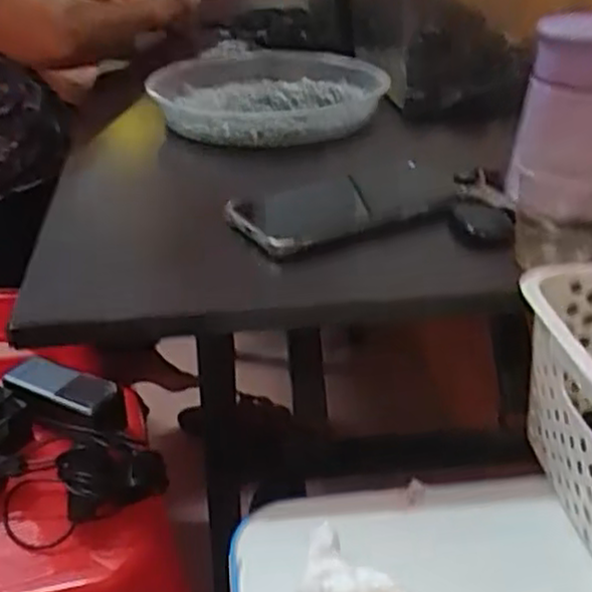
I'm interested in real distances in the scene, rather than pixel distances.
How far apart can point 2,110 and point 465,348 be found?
3.278ft

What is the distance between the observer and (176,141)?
733mm

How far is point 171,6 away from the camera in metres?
1.169

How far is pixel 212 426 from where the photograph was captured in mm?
1562

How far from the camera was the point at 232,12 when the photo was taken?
122.3 cm

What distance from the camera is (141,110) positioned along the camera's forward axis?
30.05 inches

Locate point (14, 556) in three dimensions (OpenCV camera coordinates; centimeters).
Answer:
(-24.8, 23.0, 64.1)

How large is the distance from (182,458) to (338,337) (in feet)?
1.378

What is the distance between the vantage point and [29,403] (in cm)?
75.3

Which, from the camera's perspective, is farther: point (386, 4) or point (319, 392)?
point (319, 392)

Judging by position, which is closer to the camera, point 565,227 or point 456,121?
point 565,227

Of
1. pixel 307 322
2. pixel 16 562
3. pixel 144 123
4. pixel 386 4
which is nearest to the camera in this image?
pixel 307 322

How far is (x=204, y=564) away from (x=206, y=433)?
1.196ft

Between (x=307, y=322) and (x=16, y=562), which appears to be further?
(x=16, y=562)

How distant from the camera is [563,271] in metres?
0.463

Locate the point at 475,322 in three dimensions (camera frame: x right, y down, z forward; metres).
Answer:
(0.354, 0.054, 1.519)

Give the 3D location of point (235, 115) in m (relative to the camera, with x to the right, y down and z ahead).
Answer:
(-0.055, -0.163, 0.683)

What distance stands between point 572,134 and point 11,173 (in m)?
0.750

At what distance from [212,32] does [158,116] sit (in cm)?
57.4

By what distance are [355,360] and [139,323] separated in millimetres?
1224

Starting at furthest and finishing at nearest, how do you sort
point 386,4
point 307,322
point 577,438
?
point 386,4 > point 307,322 > point 577,438

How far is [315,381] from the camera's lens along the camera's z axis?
64.34 inches

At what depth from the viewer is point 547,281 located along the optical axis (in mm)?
460
